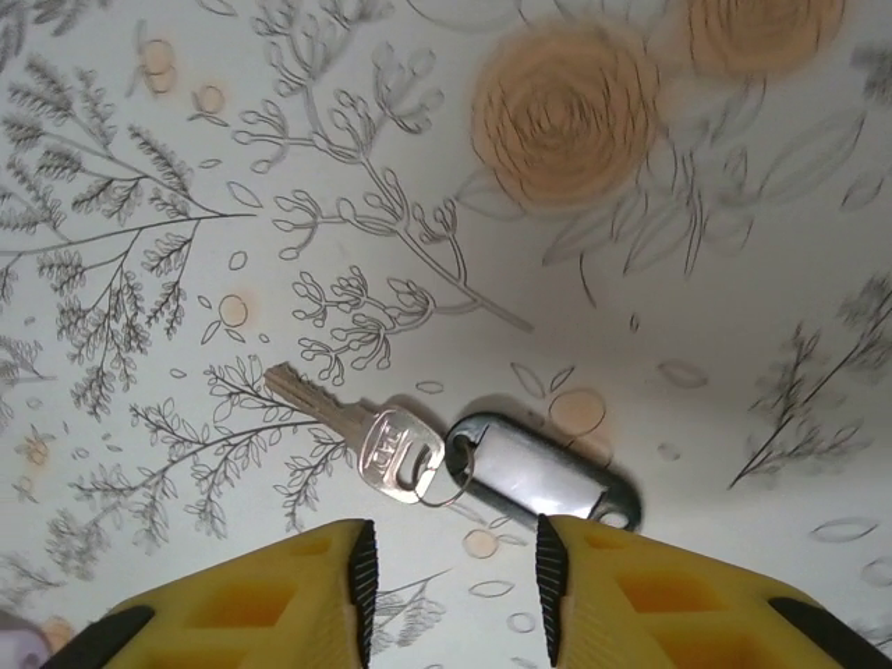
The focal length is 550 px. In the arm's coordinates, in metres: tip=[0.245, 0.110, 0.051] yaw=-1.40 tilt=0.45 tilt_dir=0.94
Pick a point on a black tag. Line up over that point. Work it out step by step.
Black tag: at (545, 477)
Going straight down, the gripper lands at: (504, 466)
Error right in the image ≈ 0.010 m
Error up in the image ≈ -0.002 m
Image right, in the arm's axes = (cos(yaw), sin(yaw)) = (cos(-1.40), sin(-1.40)) = (0.170, -0.985)
Image up, in the arm's axes = (-sin(yaw), cos(yaw)) = (0.985, 0.170)
Move = error right · image right + error up · image up = 0.010 · (0.170, -0.985) + (-0.002) · (0.985, 0.170) = (0.000, -0.010) m
Target = tip + move = (0.245, 0.110) + (0.000, -0.010) = (0.245, 0.100) m
Distance to move = √(0.000² + (-0.010)²) = 0.010 m
Lined up before the move (within 0.02 m)? 0.010 < 0.02, so yes
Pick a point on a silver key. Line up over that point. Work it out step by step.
Silver key: at (364, 434)
Going straight down, the gripper lands at: (504, 466)
Error right in the image ≈ -0.037 m
Error up in the image ≈ 0.004 m
Image right, in the arm's axes = (cos(yaw), sin(yaw)) = (cos(-1.40), sin(-1.40)) = (0.170, -0.985)
Image up, in the arm's axes = (-sin(yaw), cos(yaw)) = (0.985, 0.170)
Move = error right · image right + error up · image up = -0.037 · (0.170, -0.985) + 0.004 · (0.985, 0.170) = (-0.002, 0.037) m
Target = tip + move = (0.245, 0.110) + (-0.002, 0.037) = (0.243, 0.147) m
Distance to move = √((-0.002)² + 0.037²) = 0.037 m
Lined up before the move (within 0.02 m)? 0.037 ≥ 0.02, so no
